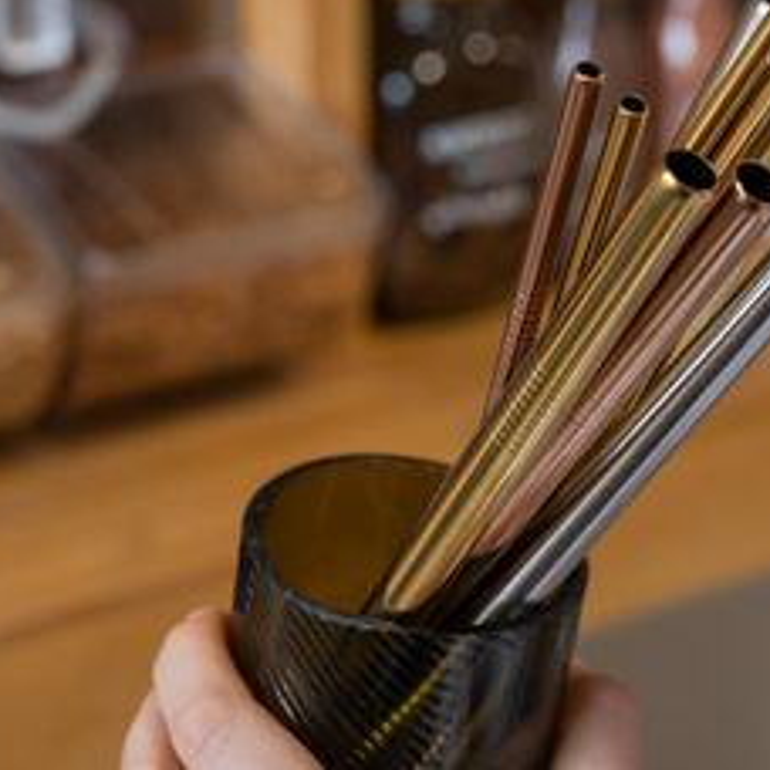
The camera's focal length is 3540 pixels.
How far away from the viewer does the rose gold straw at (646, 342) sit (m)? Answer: Roughly 0.817 m
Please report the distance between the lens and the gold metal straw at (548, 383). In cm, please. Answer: Roughly 82.2 cm
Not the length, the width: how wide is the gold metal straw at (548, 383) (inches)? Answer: Roughly 0.6 in
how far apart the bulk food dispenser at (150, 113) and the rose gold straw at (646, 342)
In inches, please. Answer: Roughly 42.7 in
